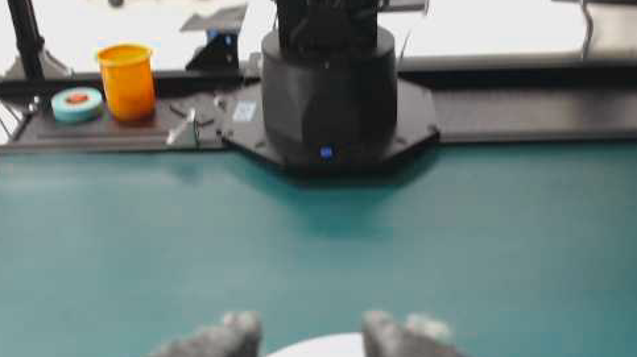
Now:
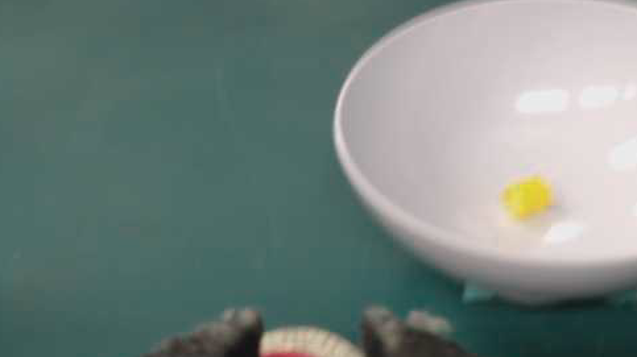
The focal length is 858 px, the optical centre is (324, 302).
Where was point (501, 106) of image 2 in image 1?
out of view
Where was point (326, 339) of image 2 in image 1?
out of view
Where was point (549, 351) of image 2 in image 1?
out of view
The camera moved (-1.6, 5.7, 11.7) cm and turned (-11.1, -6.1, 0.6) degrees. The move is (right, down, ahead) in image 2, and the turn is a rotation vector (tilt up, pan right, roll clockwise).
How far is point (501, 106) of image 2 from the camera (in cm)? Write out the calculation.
In image 1: out of view, so can't triangulate
Depth by eye ≈ 36.2 cm
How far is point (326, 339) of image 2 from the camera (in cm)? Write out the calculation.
In image 1: out of view, so can't triangulate
Depth by eye ≈ 28.0 cm
